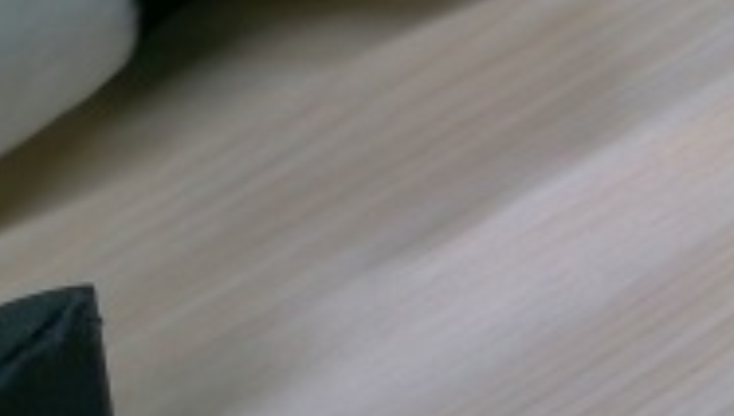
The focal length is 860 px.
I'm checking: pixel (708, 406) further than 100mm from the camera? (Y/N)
Y

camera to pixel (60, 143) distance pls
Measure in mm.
166

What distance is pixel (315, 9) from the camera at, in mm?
184

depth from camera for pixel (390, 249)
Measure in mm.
150

